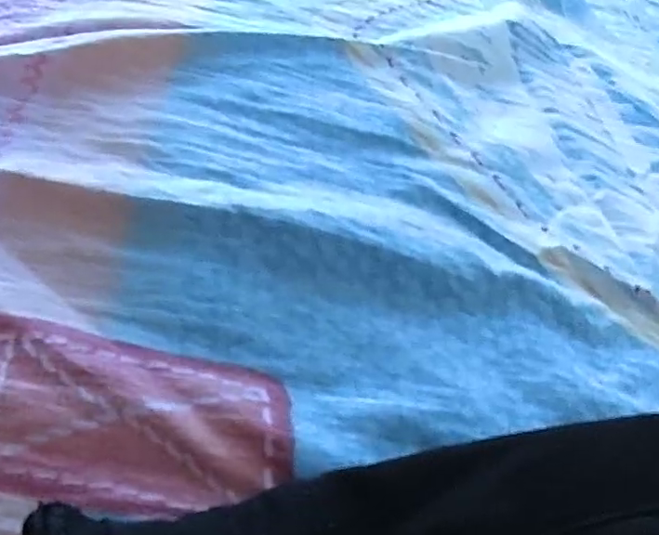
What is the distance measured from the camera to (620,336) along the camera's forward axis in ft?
0.539

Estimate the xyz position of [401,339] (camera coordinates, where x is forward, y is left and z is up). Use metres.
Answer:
(0.141, -0.018, -0.017)

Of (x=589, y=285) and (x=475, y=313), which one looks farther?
(x=589, y=285)

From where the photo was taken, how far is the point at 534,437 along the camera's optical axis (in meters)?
0.114

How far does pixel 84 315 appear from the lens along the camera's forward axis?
0.395ft

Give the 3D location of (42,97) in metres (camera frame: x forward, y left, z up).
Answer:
(0.166, 0.089, 0.061)

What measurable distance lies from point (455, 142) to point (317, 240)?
8.6 cm

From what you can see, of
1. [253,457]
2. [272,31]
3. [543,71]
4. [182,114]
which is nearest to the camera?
[253,457]

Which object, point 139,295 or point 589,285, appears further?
point 589,285

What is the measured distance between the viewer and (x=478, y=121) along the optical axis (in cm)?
22.7

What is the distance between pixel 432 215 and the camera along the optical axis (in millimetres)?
174

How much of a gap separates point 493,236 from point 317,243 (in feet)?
0.197

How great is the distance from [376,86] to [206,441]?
0.531 ft

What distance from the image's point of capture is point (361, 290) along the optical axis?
14.7cm

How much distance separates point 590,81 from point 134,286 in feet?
0.967

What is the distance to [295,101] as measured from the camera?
0.643ft

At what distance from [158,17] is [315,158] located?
106mm

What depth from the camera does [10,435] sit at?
3.83 inches

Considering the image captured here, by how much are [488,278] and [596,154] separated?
0.406ft

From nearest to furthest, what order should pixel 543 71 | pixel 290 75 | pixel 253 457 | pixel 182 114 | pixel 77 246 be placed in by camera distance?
pixel 253 457 → pixel 77 246 → pixel 182 114 → pixel 290 75 → pixel 543 71

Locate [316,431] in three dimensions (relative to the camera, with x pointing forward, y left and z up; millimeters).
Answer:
(118, 2, -35)

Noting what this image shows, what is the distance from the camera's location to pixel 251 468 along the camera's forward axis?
109mm
